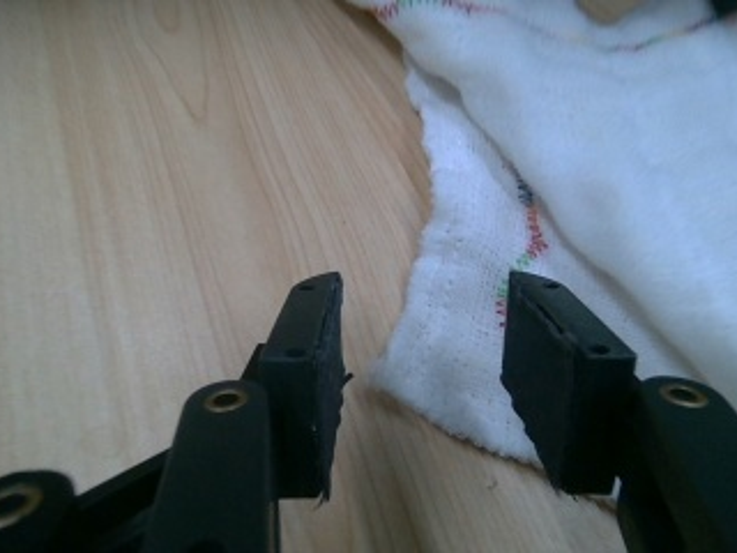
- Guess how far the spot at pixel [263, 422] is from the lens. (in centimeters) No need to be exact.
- 6 cm.
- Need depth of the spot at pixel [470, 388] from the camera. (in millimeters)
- 125 mm.
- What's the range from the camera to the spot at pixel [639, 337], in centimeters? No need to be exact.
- 13 cm.
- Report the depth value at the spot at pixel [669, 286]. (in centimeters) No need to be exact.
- 13 cm.
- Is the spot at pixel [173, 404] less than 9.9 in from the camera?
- Yes.
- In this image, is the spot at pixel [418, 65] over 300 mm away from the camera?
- No.
